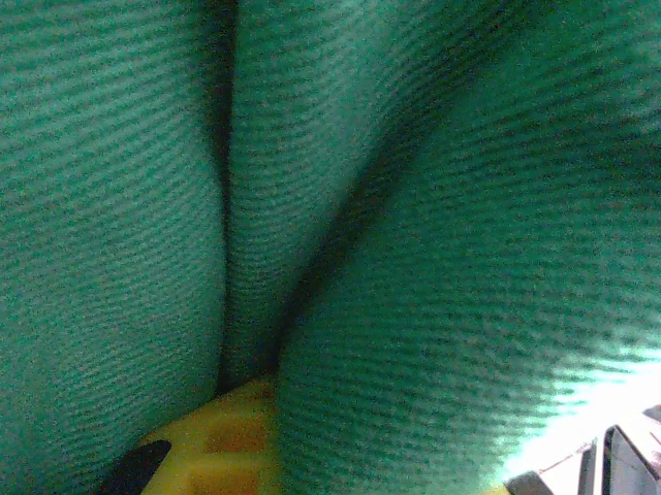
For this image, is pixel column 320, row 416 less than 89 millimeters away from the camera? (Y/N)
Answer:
Y
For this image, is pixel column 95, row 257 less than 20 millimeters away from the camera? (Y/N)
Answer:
N
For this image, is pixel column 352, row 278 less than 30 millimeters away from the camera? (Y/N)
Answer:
N
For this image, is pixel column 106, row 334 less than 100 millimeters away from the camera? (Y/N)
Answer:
Y
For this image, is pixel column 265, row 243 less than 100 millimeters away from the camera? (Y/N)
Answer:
Y
